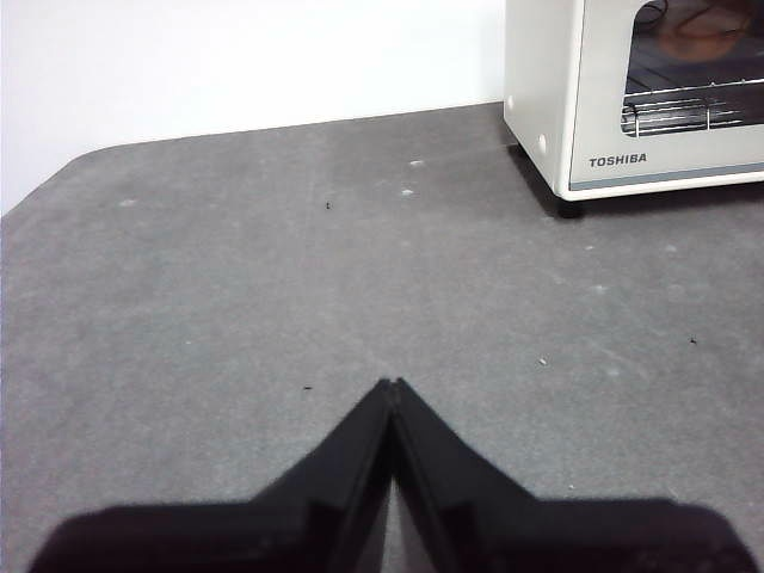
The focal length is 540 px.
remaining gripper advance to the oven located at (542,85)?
34.4 centimetres
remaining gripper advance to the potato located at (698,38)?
27.7 centimetres
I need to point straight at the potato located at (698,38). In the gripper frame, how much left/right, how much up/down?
19.6 centimetres right and 9.8 centimetres up
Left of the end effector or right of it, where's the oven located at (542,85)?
right
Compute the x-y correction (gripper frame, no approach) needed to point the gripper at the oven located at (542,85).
11.6 centimetres right and 7.0 centimetres up
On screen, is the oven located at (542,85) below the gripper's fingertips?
no
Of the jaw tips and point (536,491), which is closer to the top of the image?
the jaw tips
